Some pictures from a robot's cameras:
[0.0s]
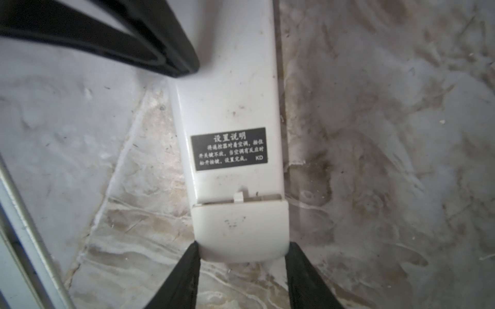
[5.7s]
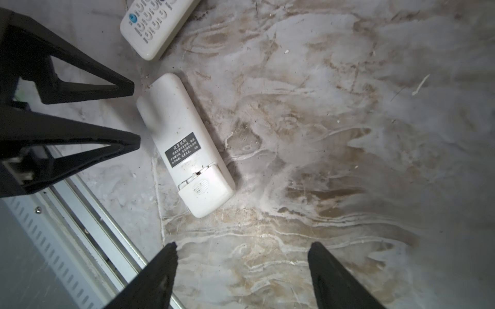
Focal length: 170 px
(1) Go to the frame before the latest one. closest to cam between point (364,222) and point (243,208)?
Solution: I'd say point (243,208).
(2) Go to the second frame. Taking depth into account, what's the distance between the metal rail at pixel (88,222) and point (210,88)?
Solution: It's about 22.9 cm.
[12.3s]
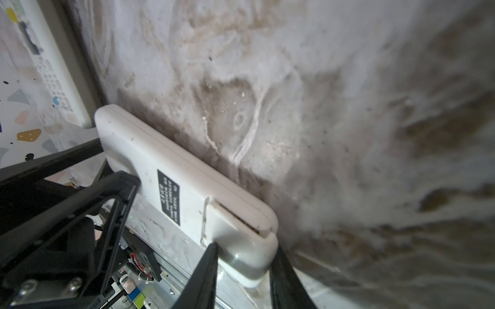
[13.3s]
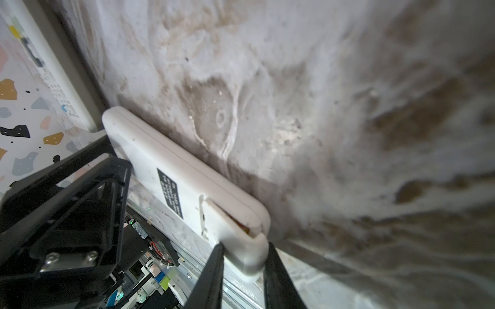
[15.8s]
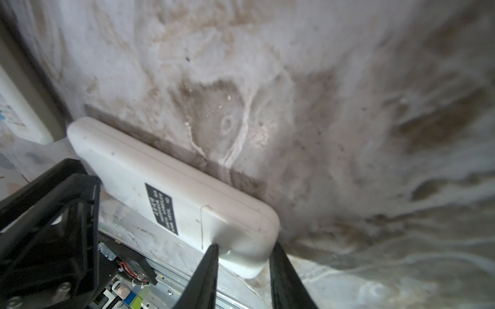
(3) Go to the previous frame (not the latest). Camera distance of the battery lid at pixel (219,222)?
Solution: That's 8.1 cm.
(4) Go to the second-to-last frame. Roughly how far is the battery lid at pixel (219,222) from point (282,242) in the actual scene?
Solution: They're about 3.8 cm apart.
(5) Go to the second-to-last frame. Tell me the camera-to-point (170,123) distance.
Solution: I'd estimate 10.2 cm.
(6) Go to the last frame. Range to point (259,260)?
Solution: Looks like 8.2 cm.
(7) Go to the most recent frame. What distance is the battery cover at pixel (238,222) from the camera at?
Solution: Roughly 7.5 cm from the viewpoint.
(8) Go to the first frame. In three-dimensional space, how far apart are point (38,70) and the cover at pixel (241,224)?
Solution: My estimate is 13.4 cm.
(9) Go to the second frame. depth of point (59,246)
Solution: I'd say 23.8 cm.
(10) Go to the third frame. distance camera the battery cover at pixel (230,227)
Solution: 7.7 cm from the camera.
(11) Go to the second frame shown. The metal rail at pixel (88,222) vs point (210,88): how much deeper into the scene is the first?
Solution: Depth difference is 4.7 cm.
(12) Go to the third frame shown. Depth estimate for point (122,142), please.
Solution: Roughly 10.6 cm from the viewpoint.
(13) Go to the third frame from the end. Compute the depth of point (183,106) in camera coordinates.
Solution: 9.1 cm.
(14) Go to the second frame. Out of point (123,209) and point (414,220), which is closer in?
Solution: Point (414,220), I think.
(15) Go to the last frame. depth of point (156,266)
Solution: 25.0 cm or so.
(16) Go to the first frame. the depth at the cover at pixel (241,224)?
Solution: About 8.8 cm.
